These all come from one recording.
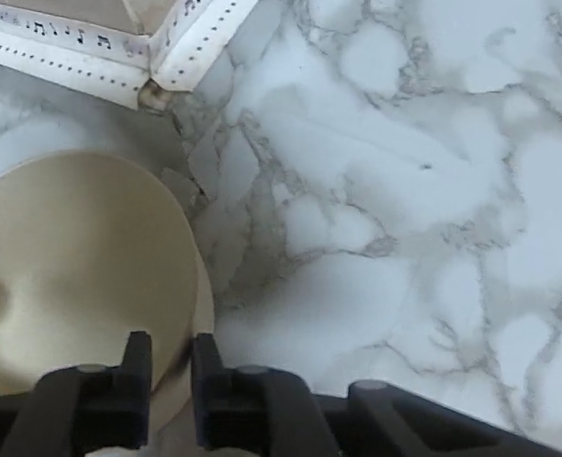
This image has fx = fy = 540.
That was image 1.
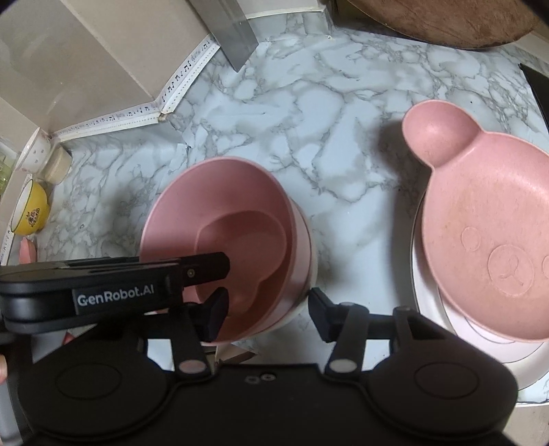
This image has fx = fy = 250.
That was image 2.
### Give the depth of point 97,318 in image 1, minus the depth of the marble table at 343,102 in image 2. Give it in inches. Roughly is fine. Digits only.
-3

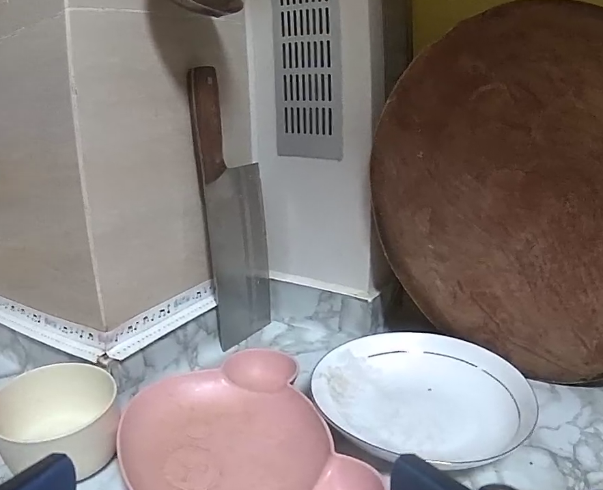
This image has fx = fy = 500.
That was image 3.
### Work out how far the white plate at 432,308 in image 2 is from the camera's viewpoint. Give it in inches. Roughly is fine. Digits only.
6

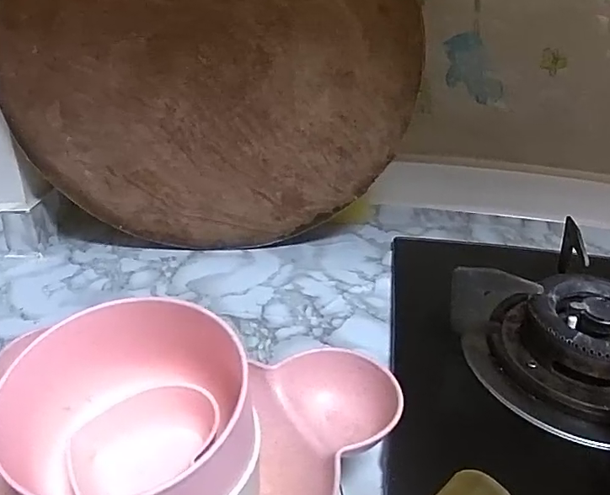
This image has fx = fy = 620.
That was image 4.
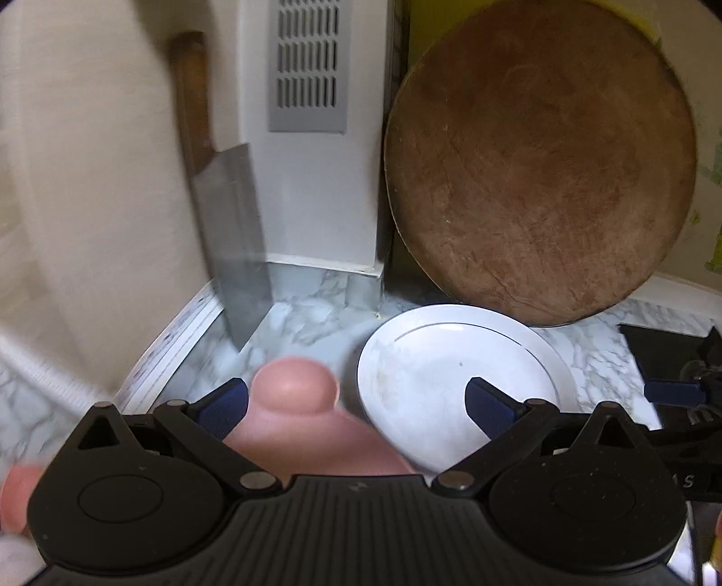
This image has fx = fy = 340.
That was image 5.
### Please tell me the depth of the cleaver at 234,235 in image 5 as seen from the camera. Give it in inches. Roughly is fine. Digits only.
12

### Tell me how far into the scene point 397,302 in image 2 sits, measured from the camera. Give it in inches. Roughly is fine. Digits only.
7

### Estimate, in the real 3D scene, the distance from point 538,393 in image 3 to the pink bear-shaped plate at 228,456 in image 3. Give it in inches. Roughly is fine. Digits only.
12

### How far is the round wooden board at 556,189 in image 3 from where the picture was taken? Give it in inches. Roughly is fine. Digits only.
17

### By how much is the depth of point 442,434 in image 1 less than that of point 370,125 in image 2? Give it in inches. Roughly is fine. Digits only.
6

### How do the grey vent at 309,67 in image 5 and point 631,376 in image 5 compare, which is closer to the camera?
grey vent at 309,67 in image 5

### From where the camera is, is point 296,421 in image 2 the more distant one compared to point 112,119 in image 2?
No.

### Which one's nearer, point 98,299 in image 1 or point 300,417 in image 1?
point 300,417 in image 1

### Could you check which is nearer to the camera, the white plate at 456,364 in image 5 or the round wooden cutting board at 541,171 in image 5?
round wooden cutting board

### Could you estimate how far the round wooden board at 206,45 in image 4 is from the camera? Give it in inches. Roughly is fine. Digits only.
20

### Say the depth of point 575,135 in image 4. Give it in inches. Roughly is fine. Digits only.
25

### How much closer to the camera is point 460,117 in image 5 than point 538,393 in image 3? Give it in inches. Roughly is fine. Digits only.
9

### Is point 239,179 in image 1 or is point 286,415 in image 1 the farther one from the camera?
point 239,179 in image 1

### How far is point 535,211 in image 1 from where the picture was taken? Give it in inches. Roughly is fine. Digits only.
9

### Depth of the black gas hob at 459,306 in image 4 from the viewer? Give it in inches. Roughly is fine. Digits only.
17

